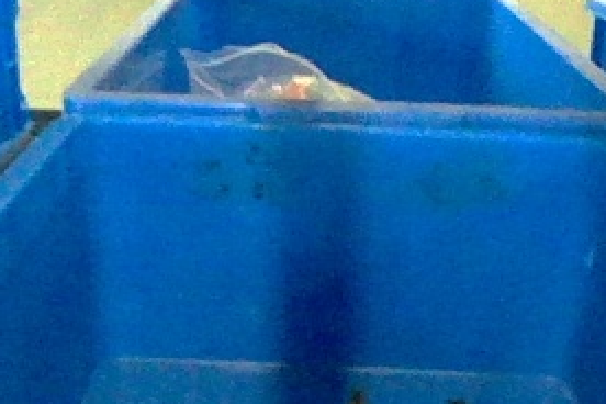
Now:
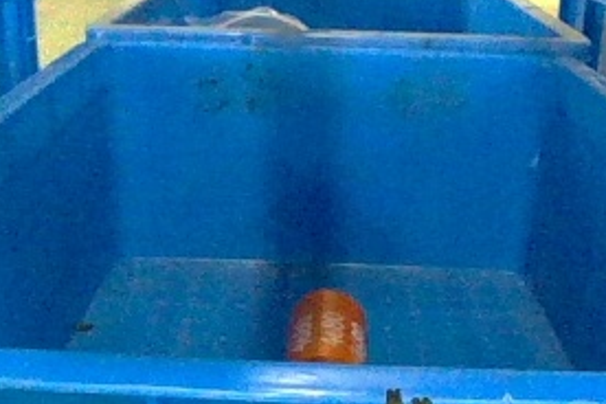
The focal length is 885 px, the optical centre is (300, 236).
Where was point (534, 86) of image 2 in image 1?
[589, 175]
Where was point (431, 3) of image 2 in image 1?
[452, 32]
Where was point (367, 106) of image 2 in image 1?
[393, 194]
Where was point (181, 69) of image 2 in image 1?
[174, 149]
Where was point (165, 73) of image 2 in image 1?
[156, 154]
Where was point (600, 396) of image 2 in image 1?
out of view
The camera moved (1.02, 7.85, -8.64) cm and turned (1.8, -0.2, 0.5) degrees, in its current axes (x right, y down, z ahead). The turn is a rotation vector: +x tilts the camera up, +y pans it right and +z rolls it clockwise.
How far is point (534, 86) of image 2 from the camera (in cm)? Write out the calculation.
Same point in image 1: (589, 175)
Lens distortion: small
Without the rotation = (589, 175) rotated by (-1.8, 0.2, -0.5) degrees = (592, 200)
Disparity in y = 200 - 86 = 114 px
Pixels from centre = 200 - 236 = -36 px
Depth = (focal length * move down - pixels from centre * move ahead) / disparity = (885 * 7.85 - (-36) * (-8.64)) / 114 = (6947.25 - 311.04) / 114 = 6636.21 / 114 = 58.2 cm
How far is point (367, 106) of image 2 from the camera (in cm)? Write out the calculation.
Same point in image 1: (393, 194)
Lens distortion: small
Without the rotation = (393, 194) rotated by (-1.8, 0.2, -0.5) degrees = (396, 221)
Disparity in y = 221 - 106 = 115 px
Pixels from centre = 221 - 236 = -15 px
Depth = (focal length * move down - pixels from centre * move ahead) / disparity = (885 * 7.85 - (-15) * (-8.64)) / 115 = (6947.25 - 129.6) / 115 = 6817.65 / 115 = 59.3 cm
